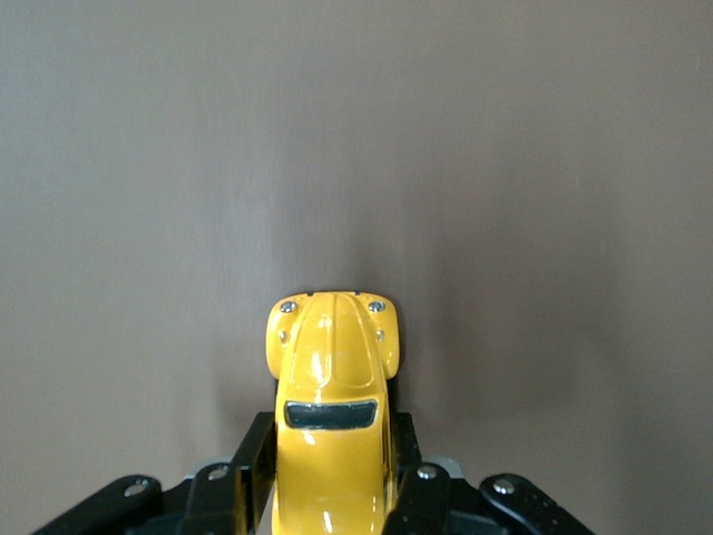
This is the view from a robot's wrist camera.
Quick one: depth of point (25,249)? 162 millimetres
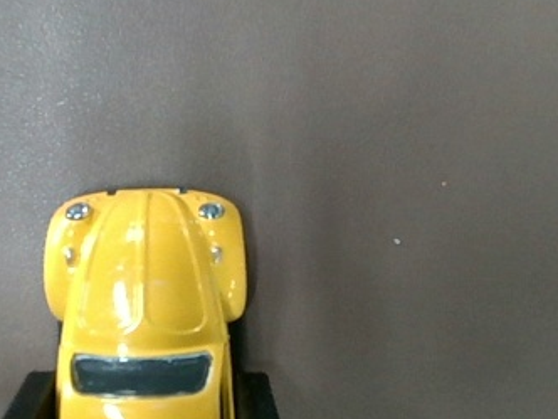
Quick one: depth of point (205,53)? 159 millimetres
